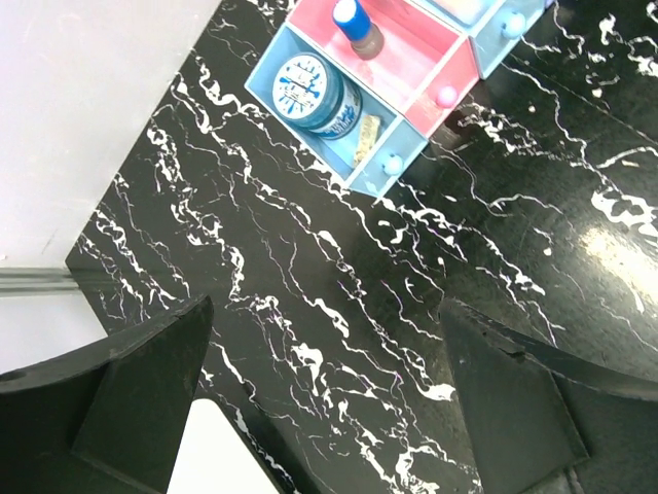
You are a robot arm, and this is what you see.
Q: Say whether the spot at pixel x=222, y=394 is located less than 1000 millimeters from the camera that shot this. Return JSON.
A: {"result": true}
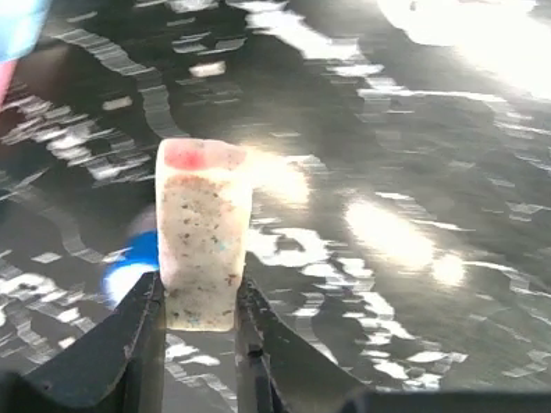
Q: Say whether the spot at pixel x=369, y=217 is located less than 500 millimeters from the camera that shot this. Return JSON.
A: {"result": true}
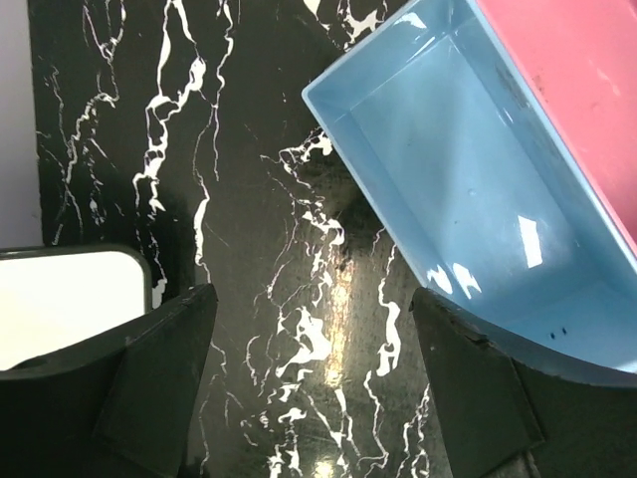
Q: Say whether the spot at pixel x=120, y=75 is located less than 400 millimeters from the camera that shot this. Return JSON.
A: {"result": true}
